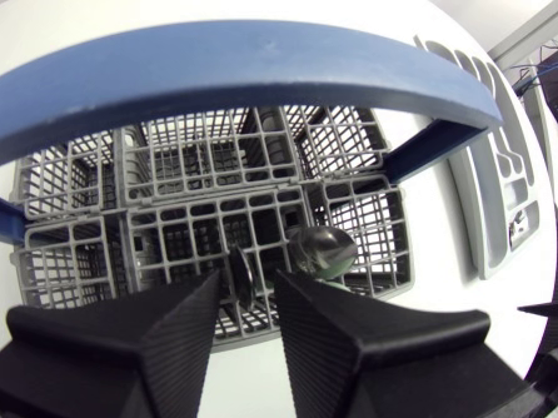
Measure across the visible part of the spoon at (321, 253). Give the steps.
True size ≈ 3.1 cm
Opposite edges: (290, 253), (357, 253)
Apparent size = 357 - 290 = 67 px
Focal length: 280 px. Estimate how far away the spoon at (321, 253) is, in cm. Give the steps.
Depth = focal length * true size / apparent size = 280 * 3.1 / 67 = 13.0 cm
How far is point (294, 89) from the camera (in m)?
0.04
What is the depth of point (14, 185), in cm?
11.5
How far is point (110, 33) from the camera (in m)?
0.28
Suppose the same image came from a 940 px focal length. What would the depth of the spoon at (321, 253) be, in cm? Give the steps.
Depth = focal length * true size / apparent size = 940 * 3.1 / 67 = 43.5 cm
